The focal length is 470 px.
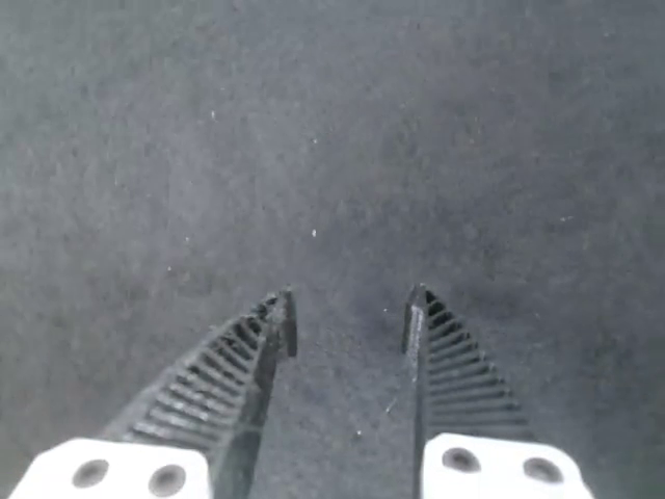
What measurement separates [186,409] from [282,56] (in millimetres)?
103

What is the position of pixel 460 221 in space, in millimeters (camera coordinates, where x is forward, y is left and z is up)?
(137, -39, 6)

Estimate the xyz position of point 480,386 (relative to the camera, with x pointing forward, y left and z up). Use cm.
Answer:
(9.1, -3.0, -2.8)

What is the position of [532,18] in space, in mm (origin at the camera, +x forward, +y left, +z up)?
(131, -57, 62)

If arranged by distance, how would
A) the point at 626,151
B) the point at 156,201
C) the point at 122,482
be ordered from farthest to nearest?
the point at 156,201 → the point at 626,151 → the point at 122,482

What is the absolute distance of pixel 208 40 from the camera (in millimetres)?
145

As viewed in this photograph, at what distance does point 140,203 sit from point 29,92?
0.053 m

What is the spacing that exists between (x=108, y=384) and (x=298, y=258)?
7.8 centimetres

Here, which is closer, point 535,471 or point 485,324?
point 535,471

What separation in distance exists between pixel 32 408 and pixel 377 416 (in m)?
0.119

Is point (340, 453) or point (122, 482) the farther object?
point (340, 453)

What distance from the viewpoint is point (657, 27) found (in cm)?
12.6

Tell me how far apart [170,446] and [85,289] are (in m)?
0.096

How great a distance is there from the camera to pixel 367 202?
14.1 centimetres

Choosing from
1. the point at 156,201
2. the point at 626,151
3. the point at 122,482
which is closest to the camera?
the point at 122,482

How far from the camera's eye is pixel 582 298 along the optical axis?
0.438 ft

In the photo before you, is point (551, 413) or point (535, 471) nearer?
point (535, 471)

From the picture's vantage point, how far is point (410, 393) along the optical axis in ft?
0.462

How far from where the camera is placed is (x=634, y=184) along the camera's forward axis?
0.423ft

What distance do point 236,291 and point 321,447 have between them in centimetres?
5.5

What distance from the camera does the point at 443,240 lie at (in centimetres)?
13.8

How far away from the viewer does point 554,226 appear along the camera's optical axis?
13.4 cm

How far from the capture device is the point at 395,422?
14.2 cm
